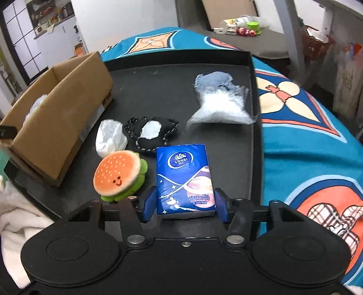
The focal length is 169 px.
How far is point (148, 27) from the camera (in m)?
1.253
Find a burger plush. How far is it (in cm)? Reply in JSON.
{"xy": [118, 172], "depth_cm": 15.3}
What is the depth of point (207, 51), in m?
0.284
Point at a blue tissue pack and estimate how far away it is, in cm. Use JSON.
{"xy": [184, 172], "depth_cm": 13.5}
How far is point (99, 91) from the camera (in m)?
0.236
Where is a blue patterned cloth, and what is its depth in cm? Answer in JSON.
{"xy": [306, 141], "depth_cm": 17.7}
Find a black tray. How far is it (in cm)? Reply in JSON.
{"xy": [159, 79], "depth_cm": 29.4}
